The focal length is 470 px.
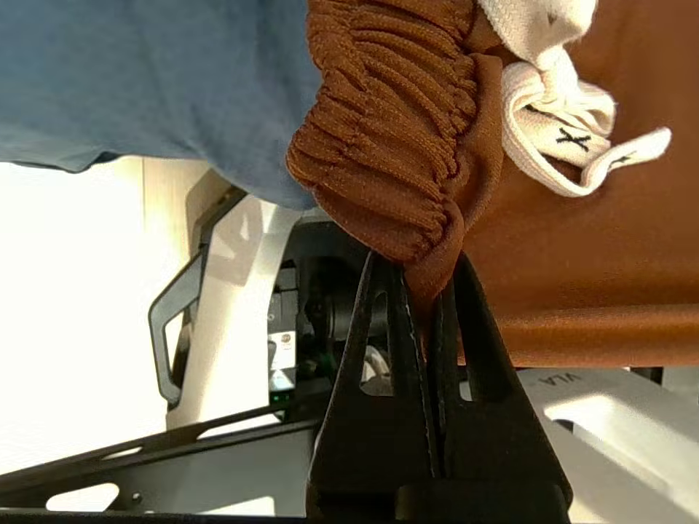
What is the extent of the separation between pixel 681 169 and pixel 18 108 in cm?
26.3

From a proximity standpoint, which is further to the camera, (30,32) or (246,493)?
(246,493)

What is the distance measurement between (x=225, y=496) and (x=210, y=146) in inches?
8.54

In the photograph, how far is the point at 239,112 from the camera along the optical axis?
0.639 feet

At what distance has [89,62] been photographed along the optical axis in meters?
0.175

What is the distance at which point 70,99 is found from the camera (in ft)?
0.609

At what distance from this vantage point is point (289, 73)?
0.185 metres

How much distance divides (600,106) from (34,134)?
0.226 metres

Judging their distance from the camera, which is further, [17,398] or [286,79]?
[17,398]

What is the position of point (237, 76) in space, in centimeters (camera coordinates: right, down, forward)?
(-4.2, -7.1, 18.3)

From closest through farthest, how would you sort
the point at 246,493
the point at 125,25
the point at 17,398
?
the point at 125,25 < the point at 246,493 < the point at 17,398

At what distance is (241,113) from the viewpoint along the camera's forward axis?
19.6 centimetres

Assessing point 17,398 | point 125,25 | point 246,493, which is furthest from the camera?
point 17,398

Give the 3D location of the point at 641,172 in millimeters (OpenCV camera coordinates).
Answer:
(114, -35, 179)

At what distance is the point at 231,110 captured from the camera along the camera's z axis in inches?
7.61

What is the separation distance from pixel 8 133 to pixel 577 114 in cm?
23.0

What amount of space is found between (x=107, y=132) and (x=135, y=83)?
0.033m

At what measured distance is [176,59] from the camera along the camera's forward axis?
17.6 cm

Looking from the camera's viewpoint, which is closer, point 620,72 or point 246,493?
point 620,72

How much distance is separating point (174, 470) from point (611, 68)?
0.305 meters

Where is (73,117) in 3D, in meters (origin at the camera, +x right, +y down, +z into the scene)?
(-0.110, -0.058, 0.195)

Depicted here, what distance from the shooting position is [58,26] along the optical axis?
0.542ft

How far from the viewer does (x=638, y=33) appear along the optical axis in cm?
17.1
